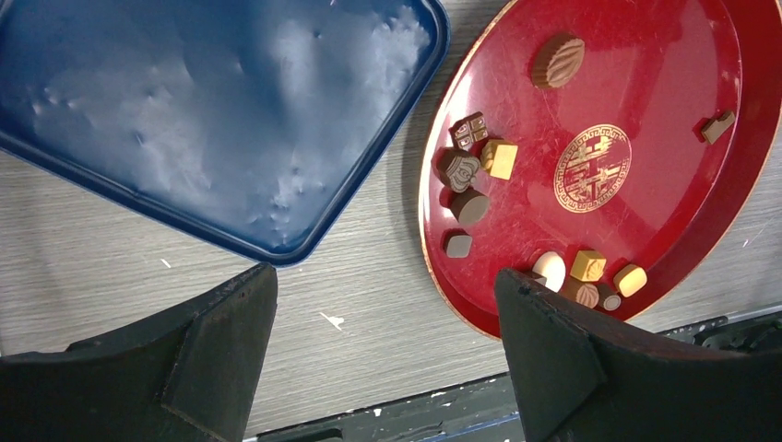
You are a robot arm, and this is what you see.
In photo terms, if a rope tied to the blue lid seen at (216, 110) is pulled leftwards, does the blue lid seen at (216, 110) move away from the centre or toward the centre?
=> away from the centre
Which thirds line could the blue lid seen at (216, 110) reach without crossing the centre of the frame: left or right?
=> left
